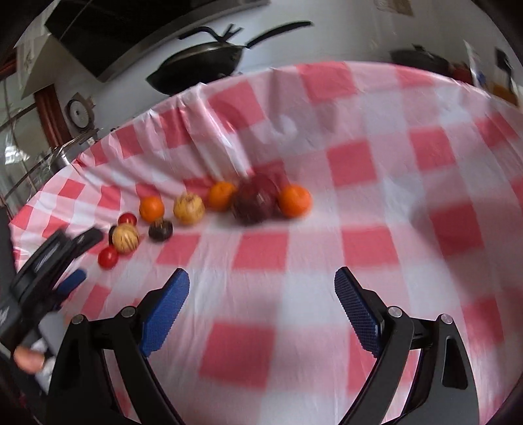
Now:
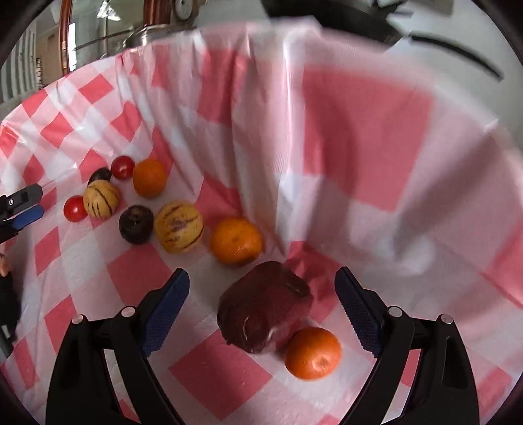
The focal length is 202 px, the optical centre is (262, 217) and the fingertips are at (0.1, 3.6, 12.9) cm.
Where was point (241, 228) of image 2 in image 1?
[220, 185]
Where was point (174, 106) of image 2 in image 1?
[149, 158]
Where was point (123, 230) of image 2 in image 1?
[157, 236]
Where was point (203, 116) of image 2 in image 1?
[173, 147]
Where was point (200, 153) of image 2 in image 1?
[178, 169]
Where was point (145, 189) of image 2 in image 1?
[154, 214]
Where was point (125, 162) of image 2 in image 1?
[127, 215]
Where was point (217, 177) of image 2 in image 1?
[193, 176]
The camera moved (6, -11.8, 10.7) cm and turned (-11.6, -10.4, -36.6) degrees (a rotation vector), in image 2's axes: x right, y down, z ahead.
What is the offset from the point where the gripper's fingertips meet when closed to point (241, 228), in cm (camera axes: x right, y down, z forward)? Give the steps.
In image 1: (220, 185)
Lens distortion: small
Corrected for the turn = (220, 185) rotated by (11.6, 10.4, 36.6) degrees = (295, 136)
Shift in y = 136 - 228 = -92 px
Pixels from centre = 136 - 217 = -81 px
Depth = (focal length * move down - pixels from centre * move ahead) / shift = (202 * (-11.8) - (-81) * 10.7) / (-92) = (-2383.6 - (-866.7)) / (-92) = -1516.9 / (-92) = 16.5 cm
Right of the camera = (x - centre x) * depth / focal length = (241 - 262) * 16.5 / 202 = -1.7 cm
Down from the camera = (y - centre y) * depth / focal length = (228 - 217) * 16.5 / 202 = 0.9 cm
From the fingertips = (right, down, depth) - fingertips = (-1.7, 0.9, 16.5) - (0.1, 3.6, 12.9) = (-1.8, -2.7, 3.6) cm
Would the fingertips close on that exact spot? no
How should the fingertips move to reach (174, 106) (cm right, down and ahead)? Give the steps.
In image 1: (149, 158)
Lens distortion: large, but it mostly cancels out here
Corrected for the turn = (149, 158) rotated by (11.6, 10.4, 36.6) degrees = (253, 69)
Shift in x = 253 - 174 = 79 px
Pixels from centre = 253 - 262 = -9 px
Depth = (focal length * move right - pixels from centre * move ahead) / shift = (202 * 6 - (-9) * 10.7) / 79 = (1212 - (-96.3)) / 79 = 1308.3 / 79 = 16.6 cm
Right of the camera ≈ -8.9 cm
Down from the camera ≈ -11.2 cm
From the fingertips = (right, down, depth) - fingertips = (-8.9, -11.2, 16.6) - (0.1, 3.6, 12.9) = (-9.0, -14.8, 3.7) cm
Would the fingertips close on that exact spot? no
